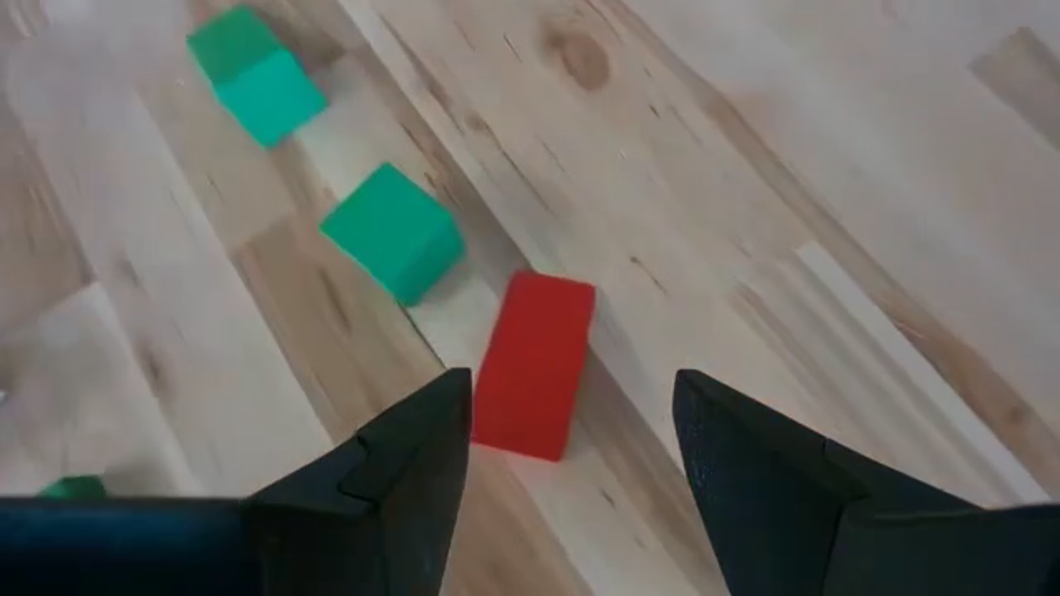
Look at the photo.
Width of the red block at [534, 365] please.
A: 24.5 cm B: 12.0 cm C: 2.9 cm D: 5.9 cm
C
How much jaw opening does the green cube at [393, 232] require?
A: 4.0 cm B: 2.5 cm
A
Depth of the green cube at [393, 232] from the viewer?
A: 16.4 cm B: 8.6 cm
A
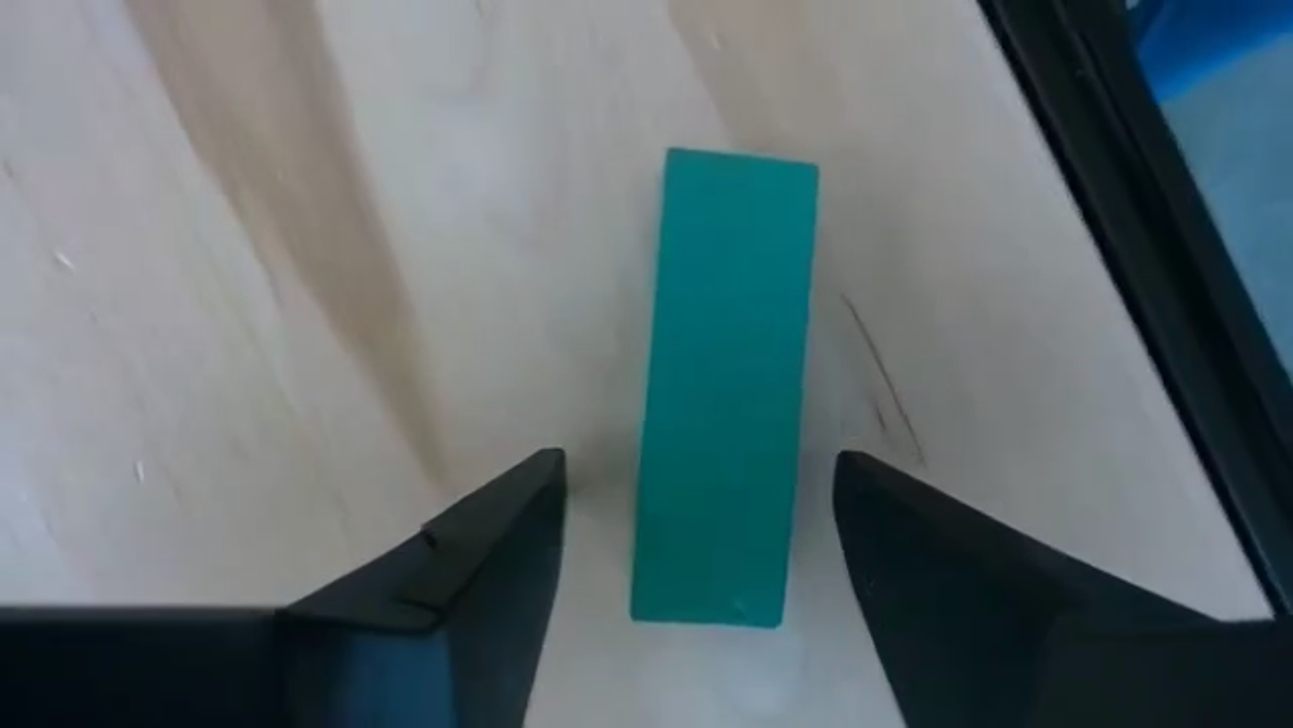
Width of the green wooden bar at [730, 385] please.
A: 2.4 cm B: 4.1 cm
A
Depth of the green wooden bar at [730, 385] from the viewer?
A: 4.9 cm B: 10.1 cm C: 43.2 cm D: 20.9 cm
B
